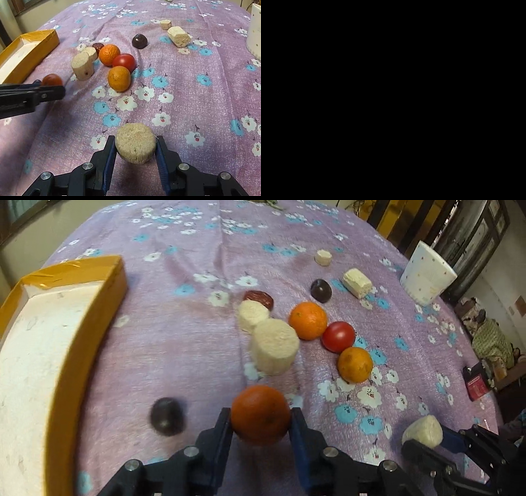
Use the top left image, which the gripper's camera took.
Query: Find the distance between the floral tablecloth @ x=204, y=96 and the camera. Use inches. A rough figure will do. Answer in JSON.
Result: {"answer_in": 6}
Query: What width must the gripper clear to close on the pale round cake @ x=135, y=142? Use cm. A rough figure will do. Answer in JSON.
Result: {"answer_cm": 3}
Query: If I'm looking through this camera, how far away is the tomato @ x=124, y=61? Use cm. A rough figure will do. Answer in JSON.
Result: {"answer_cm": 18}
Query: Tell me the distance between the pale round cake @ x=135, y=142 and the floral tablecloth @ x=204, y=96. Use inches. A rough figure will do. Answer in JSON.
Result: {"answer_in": 4}
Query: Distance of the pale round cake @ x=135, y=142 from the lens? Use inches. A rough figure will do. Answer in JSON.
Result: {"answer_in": 4}
